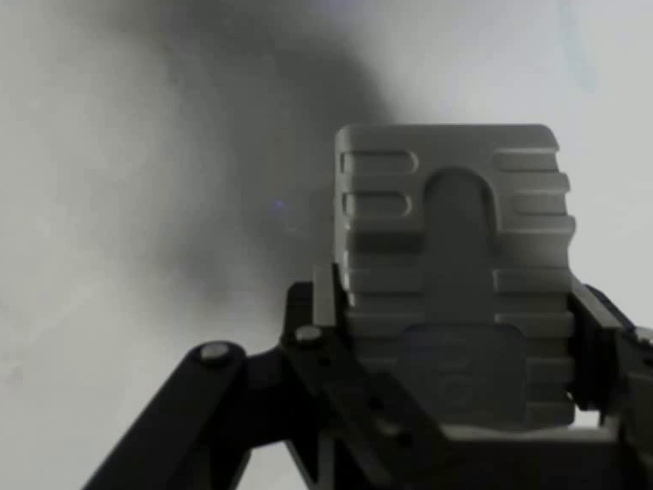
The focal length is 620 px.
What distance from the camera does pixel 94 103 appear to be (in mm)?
308

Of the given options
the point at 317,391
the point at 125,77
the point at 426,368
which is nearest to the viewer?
the point at 317,391

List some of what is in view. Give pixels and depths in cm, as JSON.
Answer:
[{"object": "grey ribbed eraser", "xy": [455, 255], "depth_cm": 14.9}]

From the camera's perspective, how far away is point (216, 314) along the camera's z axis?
31.8cm

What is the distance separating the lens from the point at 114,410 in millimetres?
317

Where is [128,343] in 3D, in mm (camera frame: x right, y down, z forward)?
(-100, 50, 319)

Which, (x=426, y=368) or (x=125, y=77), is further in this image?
(x=125, y=77)

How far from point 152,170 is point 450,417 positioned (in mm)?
218

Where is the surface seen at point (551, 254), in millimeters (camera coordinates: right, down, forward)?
(54, 2, 149)

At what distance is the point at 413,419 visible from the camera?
97 mm

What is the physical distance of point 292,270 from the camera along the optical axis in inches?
12.47

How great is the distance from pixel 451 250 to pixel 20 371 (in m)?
0.256

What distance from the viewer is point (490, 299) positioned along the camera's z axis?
14.8 centimetres

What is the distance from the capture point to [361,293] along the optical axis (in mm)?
146

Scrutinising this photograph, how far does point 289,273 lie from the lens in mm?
317

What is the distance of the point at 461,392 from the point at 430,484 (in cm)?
6.6

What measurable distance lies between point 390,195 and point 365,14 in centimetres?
19.3

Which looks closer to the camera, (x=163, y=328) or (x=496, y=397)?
(x=496, y=397)
